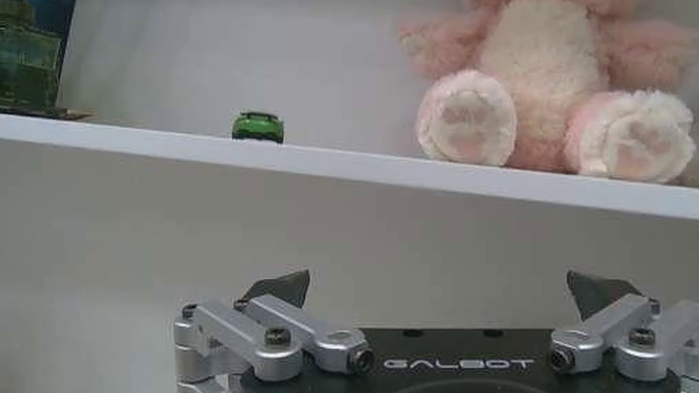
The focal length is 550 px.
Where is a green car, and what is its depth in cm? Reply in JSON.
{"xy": [260, 125], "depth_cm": 41.6}
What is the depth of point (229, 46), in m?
0.633
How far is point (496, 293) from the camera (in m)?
0.575
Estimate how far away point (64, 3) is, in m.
0.652
